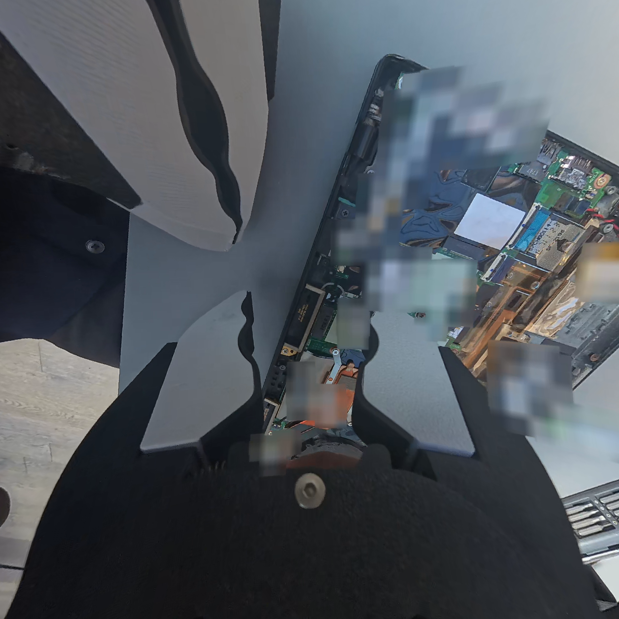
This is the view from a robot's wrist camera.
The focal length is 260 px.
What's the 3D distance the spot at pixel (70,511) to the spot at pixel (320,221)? 13.5 centimetres
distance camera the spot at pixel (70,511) 4.9 centimetres
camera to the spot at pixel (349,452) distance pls 20.4 centimetres
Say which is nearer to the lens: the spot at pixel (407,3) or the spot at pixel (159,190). the spot at pixel (159,190)
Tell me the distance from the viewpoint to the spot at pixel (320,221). 14.0 centimetres
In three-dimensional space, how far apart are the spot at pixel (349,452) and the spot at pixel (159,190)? 21.0 centimetres
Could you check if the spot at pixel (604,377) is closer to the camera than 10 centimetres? no
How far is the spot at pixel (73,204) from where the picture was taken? 19.7 centimetres
